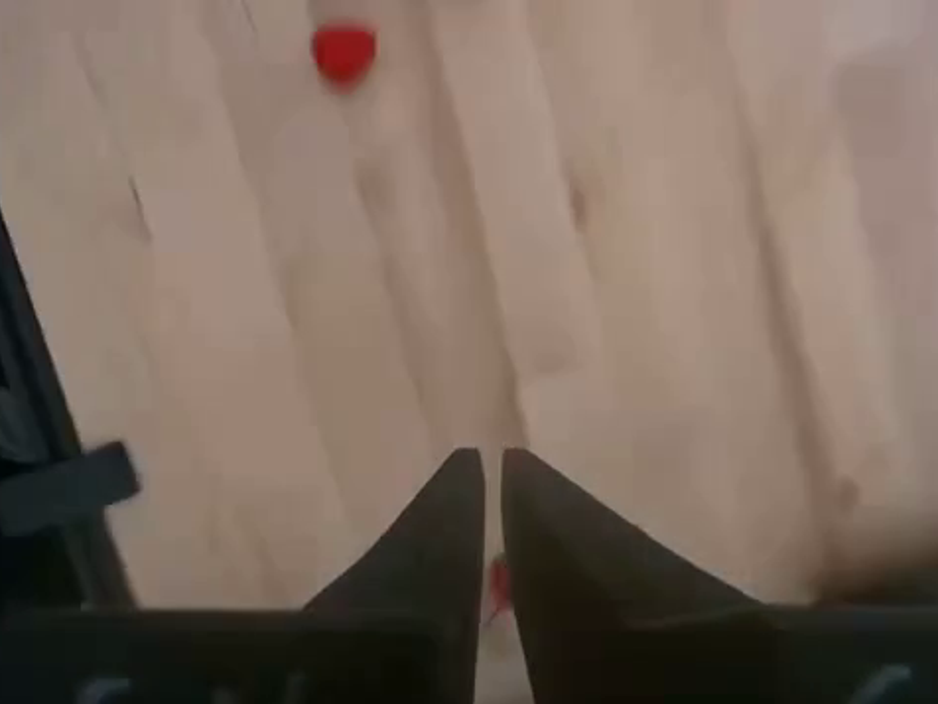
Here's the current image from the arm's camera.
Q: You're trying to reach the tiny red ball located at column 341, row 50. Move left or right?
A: Left
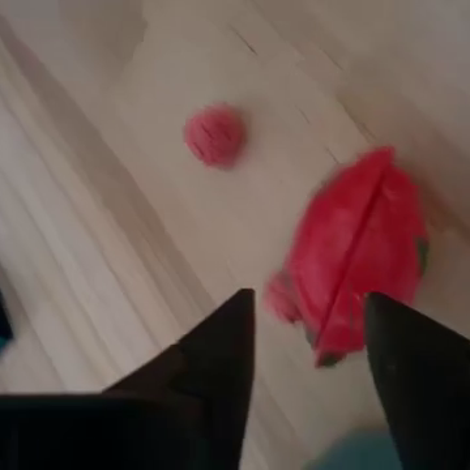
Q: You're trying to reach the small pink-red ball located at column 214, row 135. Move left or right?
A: Left
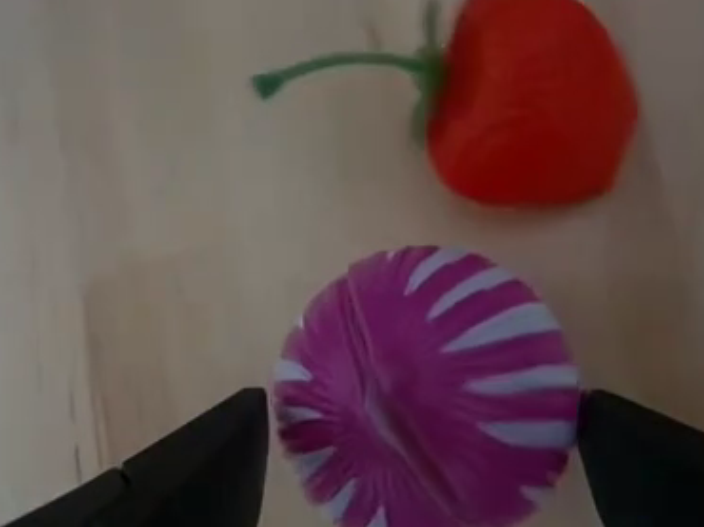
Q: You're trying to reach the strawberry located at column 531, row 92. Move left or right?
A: Right
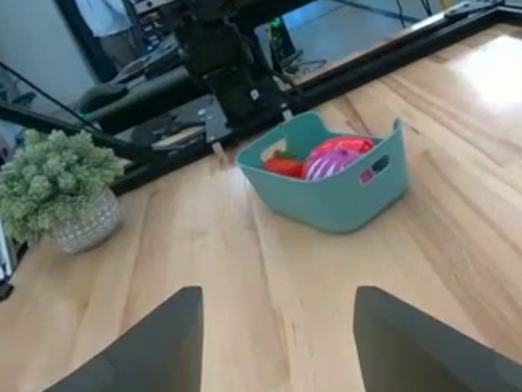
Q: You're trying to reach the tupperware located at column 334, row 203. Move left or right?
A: Right
